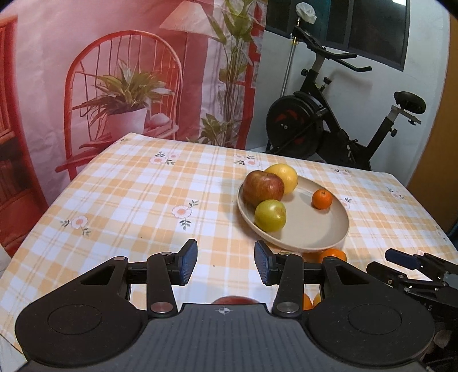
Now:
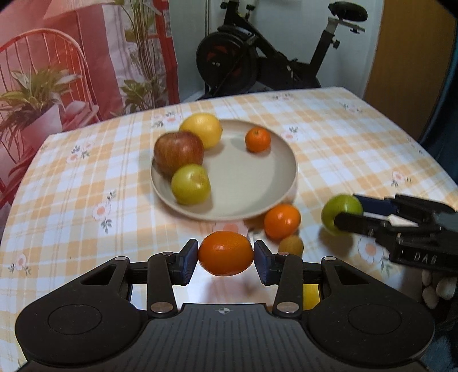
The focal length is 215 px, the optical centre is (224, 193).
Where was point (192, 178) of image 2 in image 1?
[276, 209]
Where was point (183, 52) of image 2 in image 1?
[257, 106]
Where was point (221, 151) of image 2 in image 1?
[291, 200]
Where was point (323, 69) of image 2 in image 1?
[377, 154]
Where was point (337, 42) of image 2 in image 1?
[395, 131]
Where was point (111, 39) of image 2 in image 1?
[207, 72]
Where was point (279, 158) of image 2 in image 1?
[335, 218]
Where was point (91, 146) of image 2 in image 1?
[176, 158]
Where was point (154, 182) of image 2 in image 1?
[240, 205]
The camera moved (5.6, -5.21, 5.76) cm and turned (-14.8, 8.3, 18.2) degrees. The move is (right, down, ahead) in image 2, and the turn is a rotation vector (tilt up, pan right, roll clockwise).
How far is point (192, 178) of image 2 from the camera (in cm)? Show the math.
Match in image 1: (276, 209)
Lens distortion: small
With the camera's turn undone = (276, 209) rotated by (14.8, -8.3, -18.2) degrees = (239, 142)
Shift in x = 239 - 192 = 47 px
Pixels from centre = 239 - 224 = 15 px
Depth = (focal length * move right - pixels from centre * move ahead) / shift = (215 * 5.6 - 15 * 5.76) / 47 = (1204 - 86.4) / 47 = 1117.6 / 47 = 23.8 cm
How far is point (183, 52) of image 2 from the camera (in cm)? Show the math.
Match in image 1: (257, 106)
Lens distortion: too large to triangulate
Depth by eye ~ 127.9 cm
